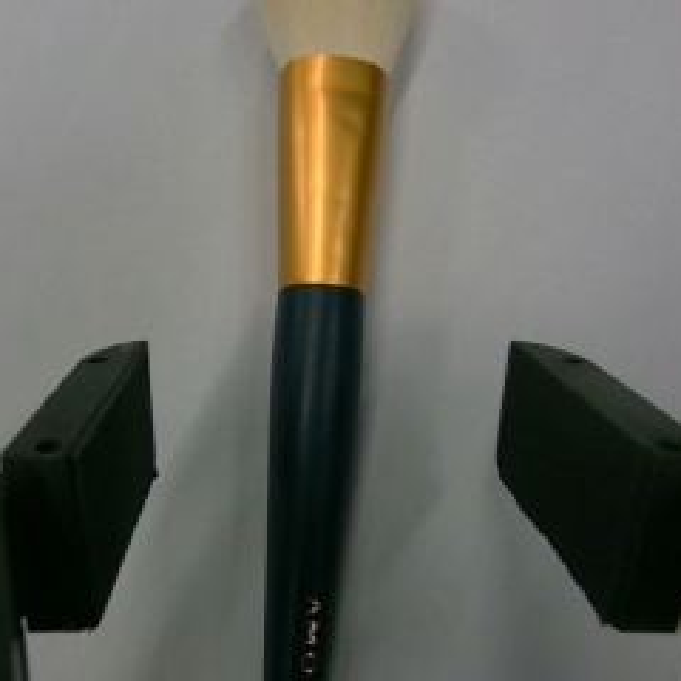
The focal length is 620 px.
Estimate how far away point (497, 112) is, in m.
0.134
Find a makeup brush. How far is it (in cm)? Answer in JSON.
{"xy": [333, 35], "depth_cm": 12.5}
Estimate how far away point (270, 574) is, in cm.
11.5
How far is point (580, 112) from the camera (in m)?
0.133
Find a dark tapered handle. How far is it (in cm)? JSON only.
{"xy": [316, 333], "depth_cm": 11.7}
